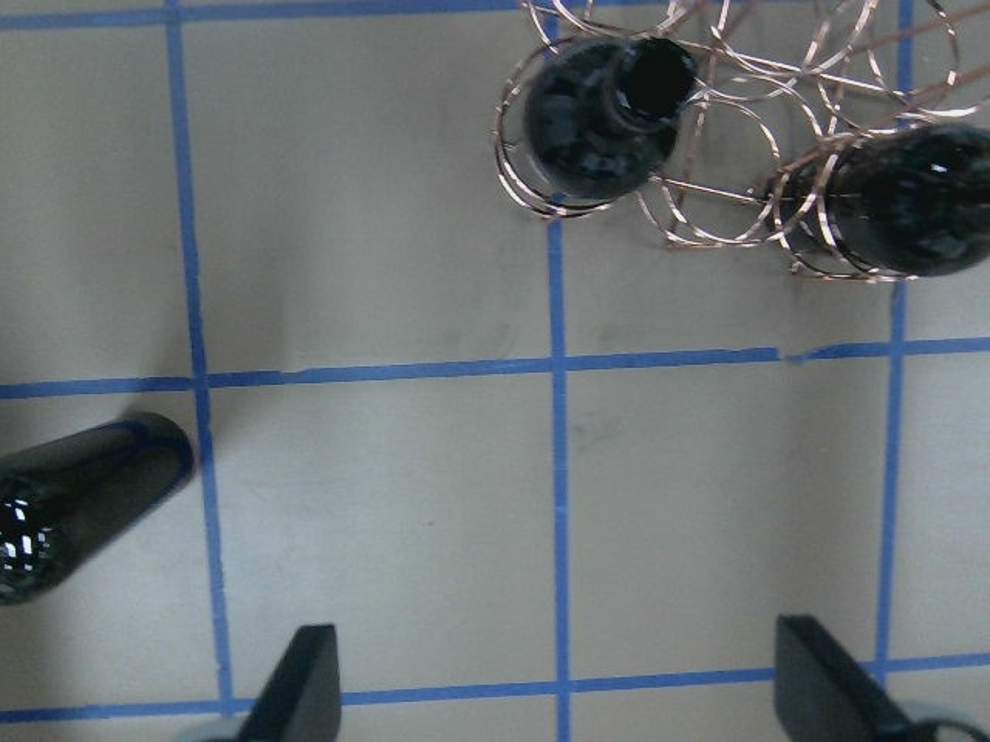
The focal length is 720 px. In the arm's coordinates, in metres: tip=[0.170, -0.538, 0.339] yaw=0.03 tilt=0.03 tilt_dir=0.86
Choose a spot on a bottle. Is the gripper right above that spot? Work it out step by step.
Bottle: at (73, 490)
Where the gripper would land: (506, 422)
Gap right in the image ≈ -0.219 m
Gap up in the image ≈ -0.009 m
Image right, in the arm's axes = (cos(yaw), sin(yaw)) = (cos(0.03), sin(0.03)) = (1.000, 0.030)
Image up, in the arm's axes = (-sin(yaw), cos(yaw)) = (-0.030, 1.000)
Move = gap right × image right + gap up × image up = -0.219 × (1.000, 0.030) + (-0.009) × (-0.030, 1.000) = (-0.219, -0.016) m
Goal = tip + move = (0.170, -0.538) + (-0.219, -0.016) = (-0.049, -0.554) m
Length of the move = √((-0.219)² + (-0.016)²) = 0.220 m
Lined up (within 0.02 m)? 0.220 ≥ 0.02, so no
